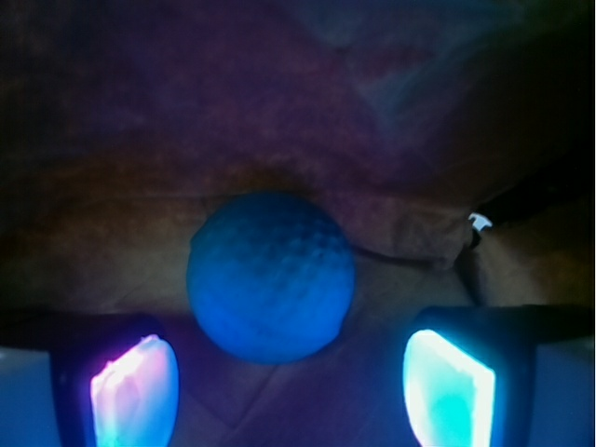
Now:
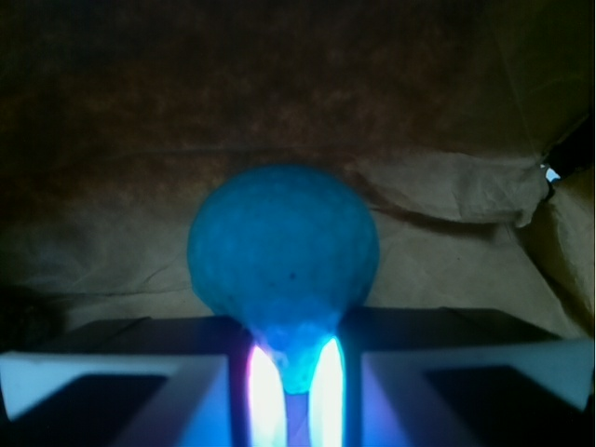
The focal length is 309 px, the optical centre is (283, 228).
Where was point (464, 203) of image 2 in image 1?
[398, 244]
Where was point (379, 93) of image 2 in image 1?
[314, 157]
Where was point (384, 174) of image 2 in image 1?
[329, 212]
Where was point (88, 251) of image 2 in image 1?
[72, 276]
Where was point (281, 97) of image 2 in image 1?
[227, 159]
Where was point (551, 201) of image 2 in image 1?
[476, 250]
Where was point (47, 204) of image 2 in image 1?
[35, 241]
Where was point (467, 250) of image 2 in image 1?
[403, 279]
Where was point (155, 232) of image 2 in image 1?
[129, 258]
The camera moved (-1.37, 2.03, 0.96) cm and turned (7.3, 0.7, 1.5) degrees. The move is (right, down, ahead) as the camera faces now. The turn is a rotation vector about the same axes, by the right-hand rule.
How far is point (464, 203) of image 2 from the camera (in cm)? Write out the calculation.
Match in image 1: (398, 244)
Lens distortion: small
Corrected for the turn = (398, 244) rotated by (-7.3, -0.7, -1.5) degrees = (396, 281)
Disparity in y = 281 - 203 = 78 px
Pixels from centre = 281 - 228 = 53 px
Depth = (focal length * move down - pixels from centre * move ahead) / disparity = (309 * 2.03 - 53 * 0.96) / 78 = (627.27 - 50.88) / 78 = 576.39 / 78 = 7.4 cm
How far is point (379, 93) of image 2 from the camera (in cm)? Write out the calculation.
Match in image 1: (314, 157)
Lens distortion: small
Corrected for the turn = (314, 157) rotated by (-7.3, -0.7, -1.5) degrees = (308, 197)
Disparity in y = 197 - 93 = 104 px
Pixels from centre = 197 - 228 = -31 px
Depth = (focal length * move down - pixels from centre * move ahead) / disparity = (309 * 2.03 - (-31) * 0.96) / 104 = (627.27 - (-29.76)) / 104 = 657.03 / 104 = 6.3 cm
